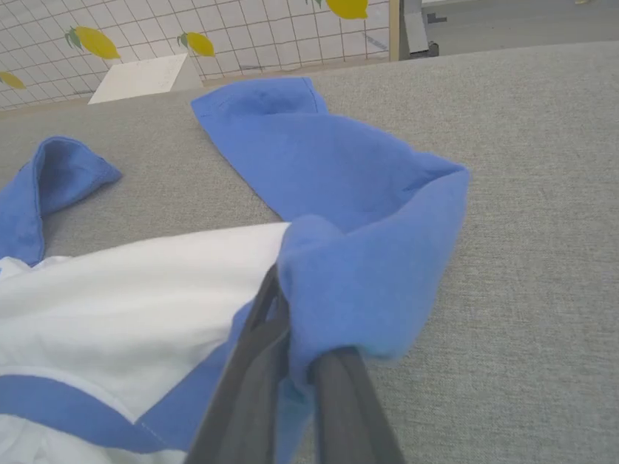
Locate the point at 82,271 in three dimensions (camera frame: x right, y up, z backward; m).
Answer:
(-0.100, -0.017, -0.153)

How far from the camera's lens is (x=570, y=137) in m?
0.243

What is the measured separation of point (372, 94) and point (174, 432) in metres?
0.274

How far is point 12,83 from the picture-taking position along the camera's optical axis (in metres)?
0.970

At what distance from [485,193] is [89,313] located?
0.220m

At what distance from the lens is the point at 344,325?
8.0 cm

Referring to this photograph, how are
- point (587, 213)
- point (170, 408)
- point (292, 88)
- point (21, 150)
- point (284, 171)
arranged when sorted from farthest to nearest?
point (21, 150) > point (292, 88) > point (284, 171) > point (587, 213) > point (170, 408)

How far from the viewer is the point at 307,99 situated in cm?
28.6

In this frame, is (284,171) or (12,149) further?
(12,149)

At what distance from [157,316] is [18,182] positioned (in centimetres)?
21.8

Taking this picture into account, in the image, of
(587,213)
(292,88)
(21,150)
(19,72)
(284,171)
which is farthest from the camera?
(19,72)

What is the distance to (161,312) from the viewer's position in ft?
0.445

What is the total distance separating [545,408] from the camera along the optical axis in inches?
6.36

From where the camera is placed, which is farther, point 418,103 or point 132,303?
point 418,103

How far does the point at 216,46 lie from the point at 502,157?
30.75 inches

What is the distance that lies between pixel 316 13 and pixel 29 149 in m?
0.619

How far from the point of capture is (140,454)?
143 mm

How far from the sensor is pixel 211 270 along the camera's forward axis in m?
0.139

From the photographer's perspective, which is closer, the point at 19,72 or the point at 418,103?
the point at 418,103

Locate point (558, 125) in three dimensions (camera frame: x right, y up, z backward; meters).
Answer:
(0.163, 0.070, -0.250)

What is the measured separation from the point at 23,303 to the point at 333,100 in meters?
0.257

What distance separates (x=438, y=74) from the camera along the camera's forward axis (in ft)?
1.006

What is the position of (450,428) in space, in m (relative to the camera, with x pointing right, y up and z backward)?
(0.062, -0.087, -0.162)
